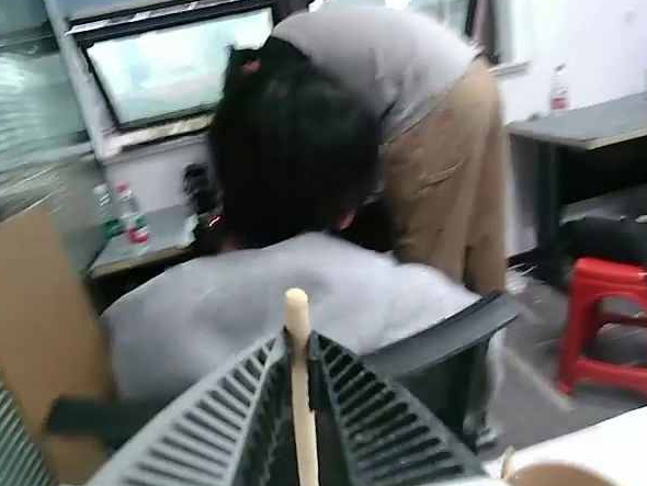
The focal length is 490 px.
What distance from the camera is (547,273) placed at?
2.349m

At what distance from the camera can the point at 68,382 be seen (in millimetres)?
1189

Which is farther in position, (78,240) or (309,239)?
(78,240)

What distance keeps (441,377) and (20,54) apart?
5.675ft

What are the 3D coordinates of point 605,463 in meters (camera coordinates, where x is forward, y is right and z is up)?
(0.502, 0.288, -0.225)

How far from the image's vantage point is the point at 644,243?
1.426 metres

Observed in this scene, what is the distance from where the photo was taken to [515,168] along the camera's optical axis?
2400 mm

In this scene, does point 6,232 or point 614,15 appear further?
point 614,15

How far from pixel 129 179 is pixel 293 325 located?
2125mm

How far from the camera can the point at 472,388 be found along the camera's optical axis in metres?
0.620

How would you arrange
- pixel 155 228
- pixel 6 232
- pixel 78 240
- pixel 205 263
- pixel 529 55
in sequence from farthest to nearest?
pixel 529 55
pixel 155 228
pixel 78 240
pixel 6 232
pixel 205 263

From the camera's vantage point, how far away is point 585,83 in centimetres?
238.8

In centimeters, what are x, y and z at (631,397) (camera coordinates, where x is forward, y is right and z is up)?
(155.9, 97.0, -48.8)

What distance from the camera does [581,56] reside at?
2344 mm

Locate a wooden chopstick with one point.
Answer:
(302, 408)

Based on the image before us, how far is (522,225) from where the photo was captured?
8.210 feet

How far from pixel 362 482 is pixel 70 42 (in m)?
2.217

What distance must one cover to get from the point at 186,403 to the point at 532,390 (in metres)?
1.786
